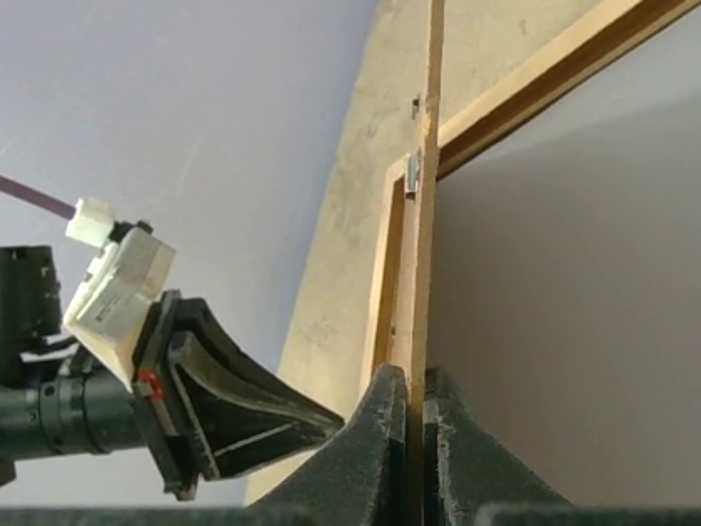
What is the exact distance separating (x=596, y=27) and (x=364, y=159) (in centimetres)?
29.1

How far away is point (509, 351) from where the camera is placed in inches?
13.21

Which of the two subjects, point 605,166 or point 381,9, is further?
point 381,9

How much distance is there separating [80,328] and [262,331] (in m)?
0.367

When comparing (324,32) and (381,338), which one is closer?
(381,338)

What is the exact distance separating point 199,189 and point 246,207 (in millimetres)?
45

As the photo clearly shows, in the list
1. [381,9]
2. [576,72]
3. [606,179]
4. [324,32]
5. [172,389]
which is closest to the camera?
[606,179]

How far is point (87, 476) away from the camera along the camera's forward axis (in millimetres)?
683

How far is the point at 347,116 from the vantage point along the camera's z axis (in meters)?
0.660

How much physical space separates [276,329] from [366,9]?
12.70 inches

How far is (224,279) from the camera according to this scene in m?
0.699

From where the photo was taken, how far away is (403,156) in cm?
51.7

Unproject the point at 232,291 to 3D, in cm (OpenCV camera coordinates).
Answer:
(-11.0, 2.8, 70.4)

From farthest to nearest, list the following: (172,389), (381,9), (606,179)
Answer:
(381,9) > (172,389) > (606,179)

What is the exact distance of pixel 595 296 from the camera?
0.288 metres

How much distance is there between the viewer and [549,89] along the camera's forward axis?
1.176 ft

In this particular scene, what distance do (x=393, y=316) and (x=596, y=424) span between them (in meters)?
0.209

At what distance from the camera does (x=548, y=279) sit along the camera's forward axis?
32.1 cm

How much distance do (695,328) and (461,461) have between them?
179mm

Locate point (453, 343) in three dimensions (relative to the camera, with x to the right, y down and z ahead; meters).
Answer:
(0.056, 0.044, 0.390)

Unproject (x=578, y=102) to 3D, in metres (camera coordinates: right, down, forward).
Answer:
(0.107, -0.075, 0.335)

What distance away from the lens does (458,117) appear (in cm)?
42.9

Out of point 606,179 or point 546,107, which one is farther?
point 546,107
